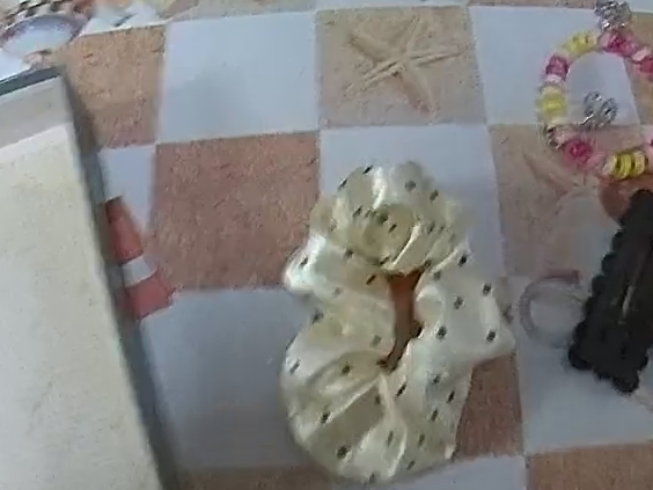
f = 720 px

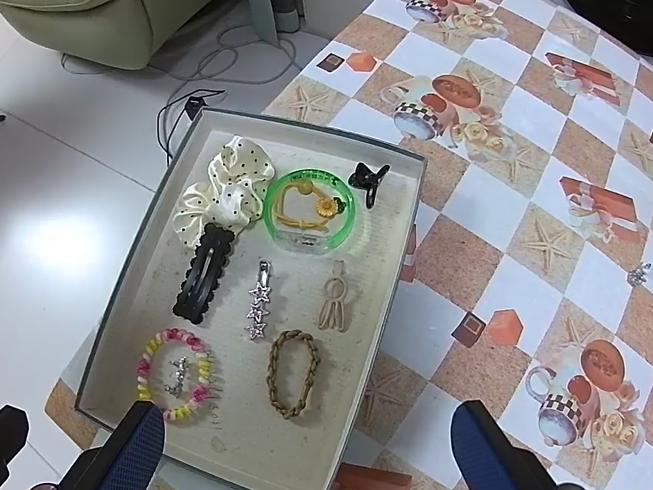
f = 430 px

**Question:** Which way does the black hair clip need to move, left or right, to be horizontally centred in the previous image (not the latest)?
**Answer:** Left

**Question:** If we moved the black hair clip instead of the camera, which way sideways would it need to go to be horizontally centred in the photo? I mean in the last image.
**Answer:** Right

